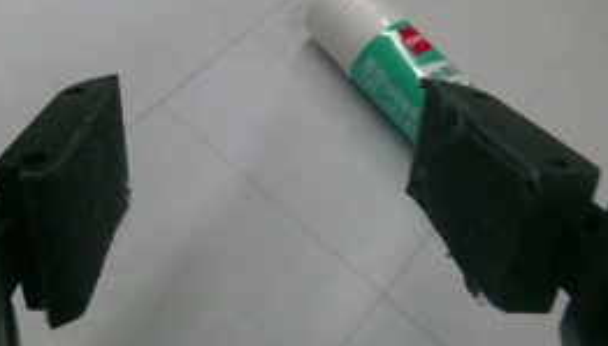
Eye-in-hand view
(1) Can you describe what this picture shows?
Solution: Two black gripper fingers are held open over a pale, lined surface, with a white and green cylindrical tube lying behind the right one.
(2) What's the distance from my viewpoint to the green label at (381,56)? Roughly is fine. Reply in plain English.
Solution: Estimated at 16 cm.
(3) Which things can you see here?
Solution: A green and white tube, two black gripper fingers and a pale surface with thin lines.
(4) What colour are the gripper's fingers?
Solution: Black
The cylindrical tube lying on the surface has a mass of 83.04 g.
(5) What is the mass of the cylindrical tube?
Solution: The cylindrical tube has a mass of 83.04 g.
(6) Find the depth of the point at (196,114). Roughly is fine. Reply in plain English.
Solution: It's 16 cm away.
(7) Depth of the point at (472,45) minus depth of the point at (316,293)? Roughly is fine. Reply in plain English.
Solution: 5 cm behind.
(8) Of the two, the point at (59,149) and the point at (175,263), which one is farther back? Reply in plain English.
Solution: The point at (175,263) is further away.
